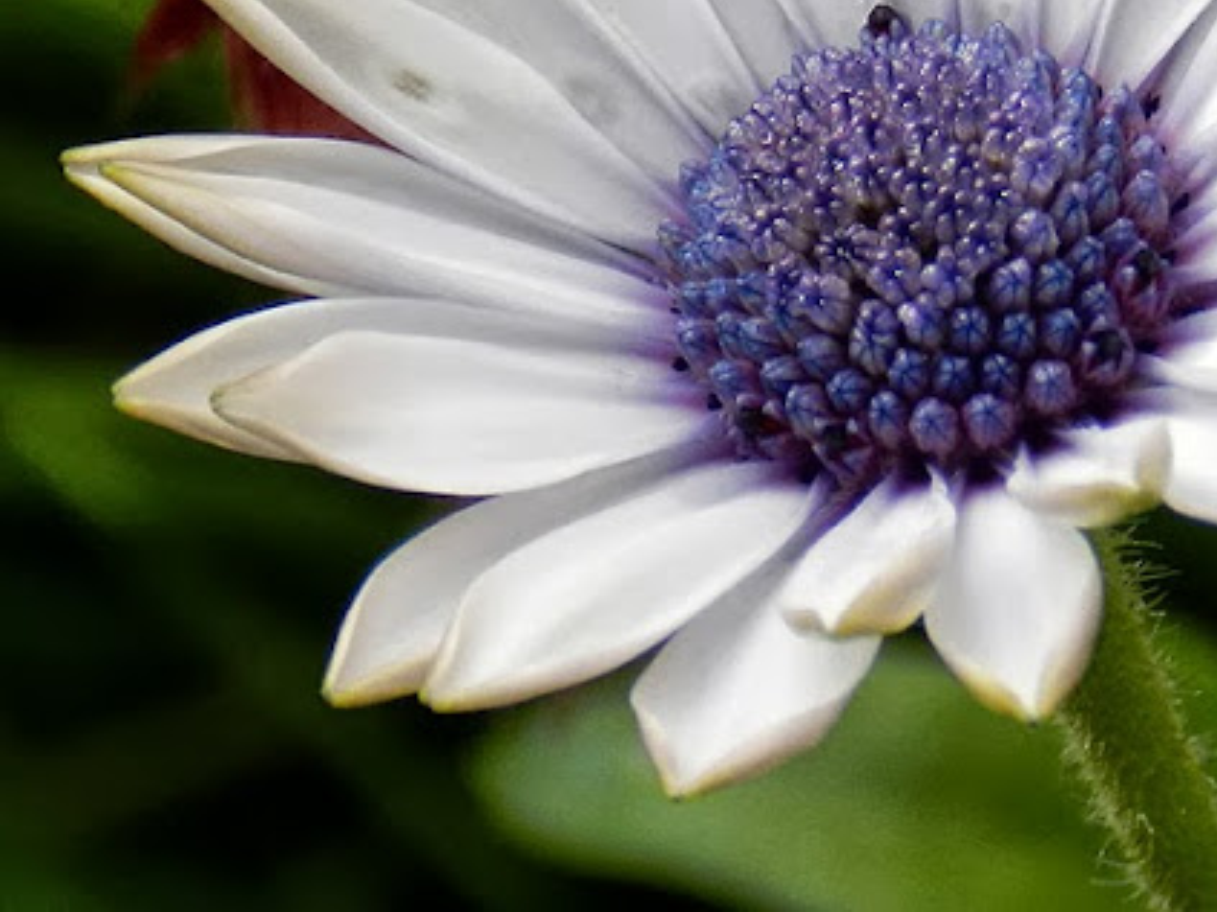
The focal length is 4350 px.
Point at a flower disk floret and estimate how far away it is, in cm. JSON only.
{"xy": [919, 257], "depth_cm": 13.7}
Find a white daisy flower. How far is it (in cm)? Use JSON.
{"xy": [899, 133], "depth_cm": 13.9}
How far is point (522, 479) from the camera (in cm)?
12.2
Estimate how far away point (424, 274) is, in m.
0.127
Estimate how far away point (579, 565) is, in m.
0.121
